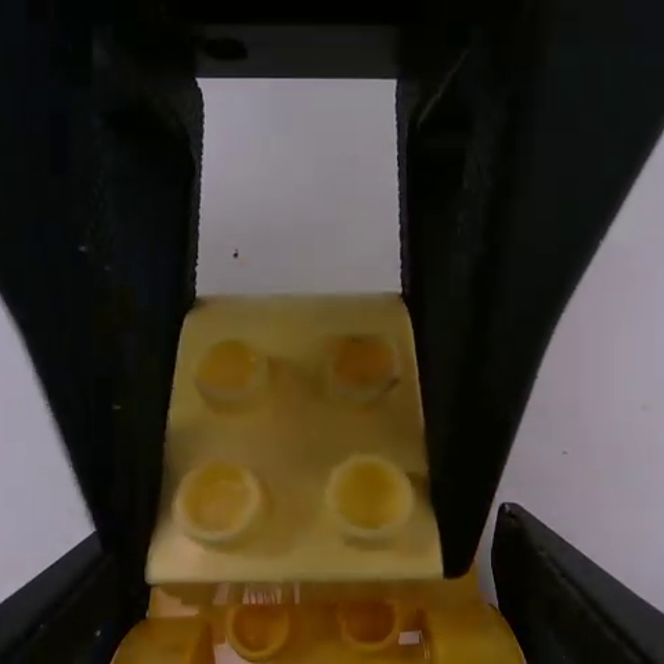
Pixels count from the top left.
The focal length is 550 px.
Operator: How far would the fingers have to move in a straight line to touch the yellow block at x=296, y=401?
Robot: 3.2 centimeters
